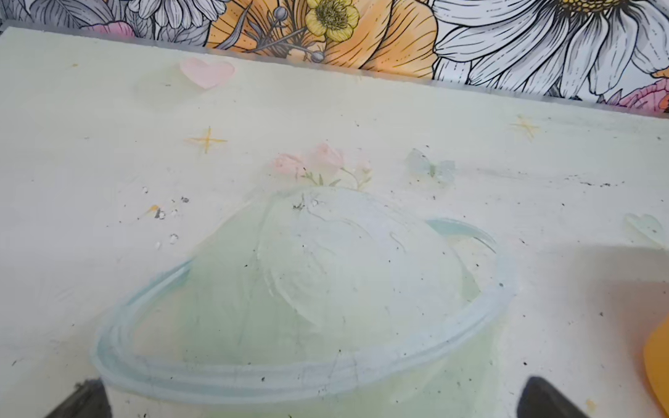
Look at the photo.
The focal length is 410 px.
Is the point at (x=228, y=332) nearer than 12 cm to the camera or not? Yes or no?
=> No
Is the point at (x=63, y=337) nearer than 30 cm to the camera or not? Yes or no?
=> Yes
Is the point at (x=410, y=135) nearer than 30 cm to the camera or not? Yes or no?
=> No
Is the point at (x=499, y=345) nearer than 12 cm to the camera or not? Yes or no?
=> No
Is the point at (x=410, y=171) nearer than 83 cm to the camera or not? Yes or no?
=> Yes
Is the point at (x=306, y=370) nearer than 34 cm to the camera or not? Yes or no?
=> Yes
